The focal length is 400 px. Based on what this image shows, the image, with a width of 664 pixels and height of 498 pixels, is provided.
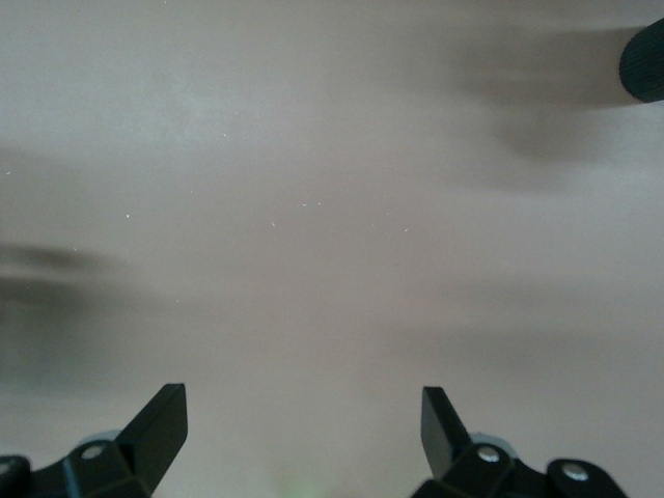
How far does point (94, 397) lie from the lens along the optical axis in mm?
660

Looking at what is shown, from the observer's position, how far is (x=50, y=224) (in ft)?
1.997

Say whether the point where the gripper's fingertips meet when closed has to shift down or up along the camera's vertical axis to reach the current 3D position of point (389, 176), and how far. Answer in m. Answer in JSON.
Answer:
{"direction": "up", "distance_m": 0.164}

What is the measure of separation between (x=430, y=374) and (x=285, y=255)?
0.941ft

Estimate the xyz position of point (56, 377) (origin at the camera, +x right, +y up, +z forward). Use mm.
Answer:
(-460, -209, 657)

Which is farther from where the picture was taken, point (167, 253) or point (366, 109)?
point (167, 253)

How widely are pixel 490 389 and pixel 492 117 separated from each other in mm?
404

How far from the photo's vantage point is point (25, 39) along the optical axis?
560 mm

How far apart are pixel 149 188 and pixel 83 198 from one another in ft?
0.348

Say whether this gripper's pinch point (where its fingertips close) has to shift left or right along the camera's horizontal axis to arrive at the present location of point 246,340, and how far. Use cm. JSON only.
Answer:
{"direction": "left", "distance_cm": 12.7}

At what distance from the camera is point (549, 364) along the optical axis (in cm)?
60.5

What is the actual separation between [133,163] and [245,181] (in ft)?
0.552

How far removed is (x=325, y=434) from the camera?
25.53 inches

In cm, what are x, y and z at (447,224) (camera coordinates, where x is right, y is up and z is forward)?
(16.2, 3.7, 57.5)

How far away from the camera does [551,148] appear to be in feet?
1.796

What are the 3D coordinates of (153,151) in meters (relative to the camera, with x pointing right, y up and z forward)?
(-0.263, 0.143, 0.579)

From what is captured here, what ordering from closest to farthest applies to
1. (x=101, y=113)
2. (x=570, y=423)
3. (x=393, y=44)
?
(x=393, y=44) → (x=101, y=113) → (x=570, y=423)

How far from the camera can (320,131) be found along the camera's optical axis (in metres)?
0.561

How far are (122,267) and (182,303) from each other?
0.348ft

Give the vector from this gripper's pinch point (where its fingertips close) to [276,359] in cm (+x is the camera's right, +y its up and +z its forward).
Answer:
(-8.0, -11.1, 46.5)

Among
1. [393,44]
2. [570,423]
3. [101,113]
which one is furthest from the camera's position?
[570,423]

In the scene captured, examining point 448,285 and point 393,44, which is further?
point 448,285

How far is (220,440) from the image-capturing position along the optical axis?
0.662 meters

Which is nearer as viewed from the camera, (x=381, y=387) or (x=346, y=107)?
(x=346, y=107)

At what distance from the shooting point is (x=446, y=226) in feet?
1.889

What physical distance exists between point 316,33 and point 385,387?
524 mm

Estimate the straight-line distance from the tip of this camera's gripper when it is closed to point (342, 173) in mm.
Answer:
441
